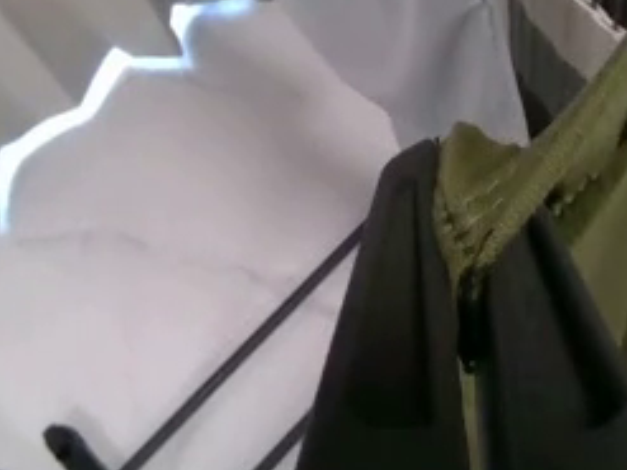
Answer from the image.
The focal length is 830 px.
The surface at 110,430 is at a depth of 119.7 cm.
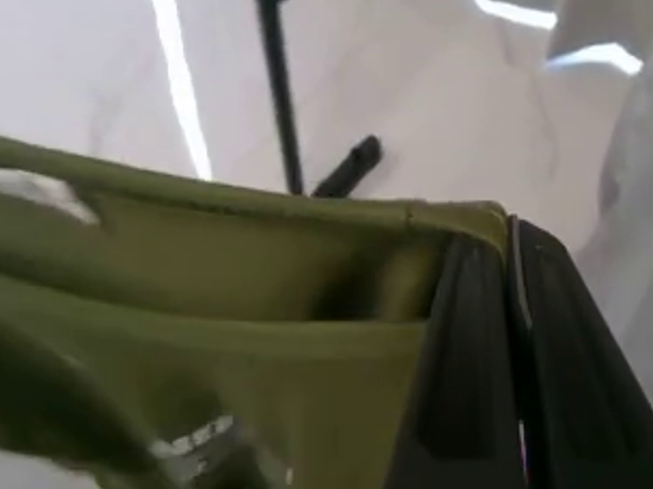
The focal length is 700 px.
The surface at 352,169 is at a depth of 116.4 cm.
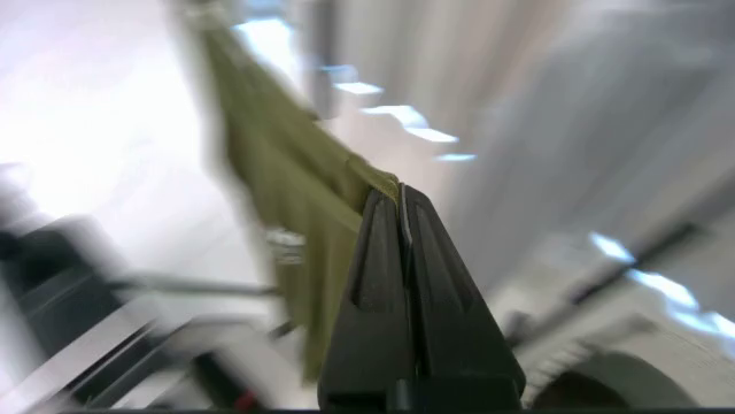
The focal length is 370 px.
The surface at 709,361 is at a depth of 70.7 cm.
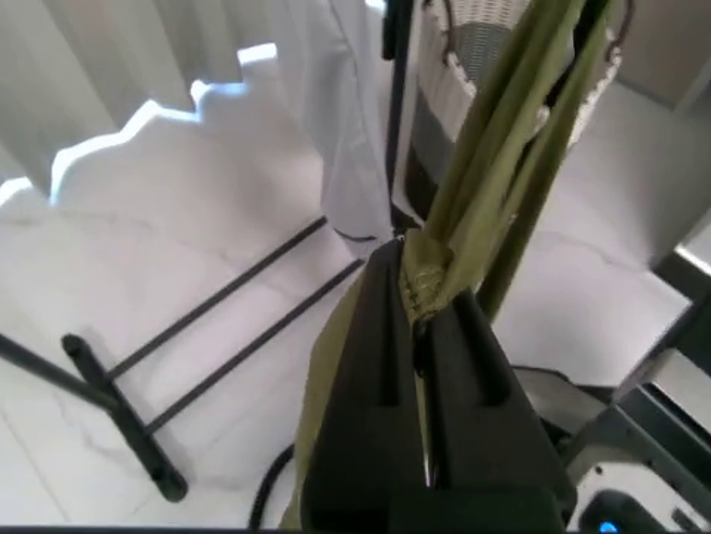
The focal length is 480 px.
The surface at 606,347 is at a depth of 101.2 cm.
